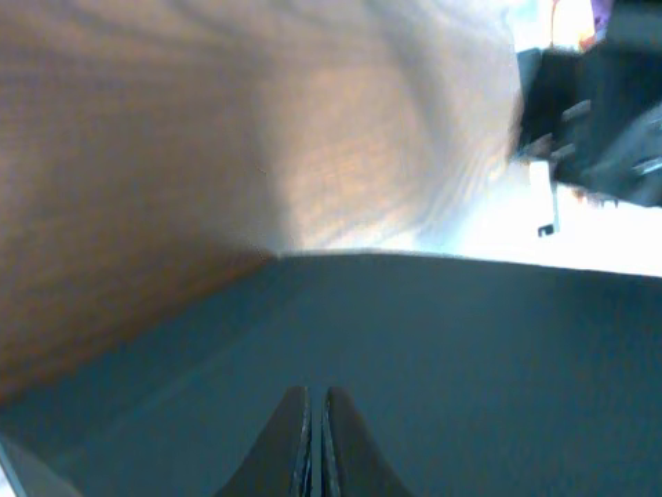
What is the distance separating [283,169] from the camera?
0.343 meters

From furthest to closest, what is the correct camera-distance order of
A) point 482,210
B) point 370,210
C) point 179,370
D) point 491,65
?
point 491,65
point 482,210
point 370,210
point 179,370

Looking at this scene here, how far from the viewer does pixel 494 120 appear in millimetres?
757

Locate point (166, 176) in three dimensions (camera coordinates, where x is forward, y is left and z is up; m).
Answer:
(0.261, 0.098, 0.043)

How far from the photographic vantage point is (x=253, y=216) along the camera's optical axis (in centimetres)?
31.7

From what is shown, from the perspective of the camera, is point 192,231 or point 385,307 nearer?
point 385,307

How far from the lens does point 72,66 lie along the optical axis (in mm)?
220

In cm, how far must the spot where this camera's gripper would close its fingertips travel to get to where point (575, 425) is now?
7.8

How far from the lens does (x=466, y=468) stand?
4.51 inches

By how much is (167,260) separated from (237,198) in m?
0.069

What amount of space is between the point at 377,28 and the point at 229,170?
0.261 meters

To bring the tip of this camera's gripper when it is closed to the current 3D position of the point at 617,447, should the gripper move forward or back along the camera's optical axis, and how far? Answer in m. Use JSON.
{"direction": "forward", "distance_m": 0.021}

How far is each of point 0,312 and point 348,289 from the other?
0.165 metres

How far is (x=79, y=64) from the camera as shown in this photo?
0.222 metres

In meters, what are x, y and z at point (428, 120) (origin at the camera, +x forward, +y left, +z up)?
(0.550, -0.118, 0.155)

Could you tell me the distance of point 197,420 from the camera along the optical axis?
15.5 cm

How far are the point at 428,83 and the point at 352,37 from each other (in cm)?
16.2

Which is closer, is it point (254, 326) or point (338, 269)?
point (254, 326)

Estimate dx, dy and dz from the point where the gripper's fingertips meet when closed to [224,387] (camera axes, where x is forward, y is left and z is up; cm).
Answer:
(7.9, 3.7, -2.0)

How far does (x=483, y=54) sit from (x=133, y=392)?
727mm

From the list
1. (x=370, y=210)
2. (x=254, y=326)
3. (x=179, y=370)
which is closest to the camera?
(x=179, y=370)

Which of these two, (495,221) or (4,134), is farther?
(495,221)

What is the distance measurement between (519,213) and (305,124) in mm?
621

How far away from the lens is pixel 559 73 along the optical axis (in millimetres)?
224

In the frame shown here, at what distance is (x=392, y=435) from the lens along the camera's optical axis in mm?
130

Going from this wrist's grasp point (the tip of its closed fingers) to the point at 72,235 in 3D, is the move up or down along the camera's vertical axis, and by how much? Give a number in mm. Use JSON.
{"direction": "up", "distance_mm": 41}

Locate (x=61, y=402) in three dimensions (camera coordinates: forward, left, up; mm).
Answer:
(185, 115, -66)
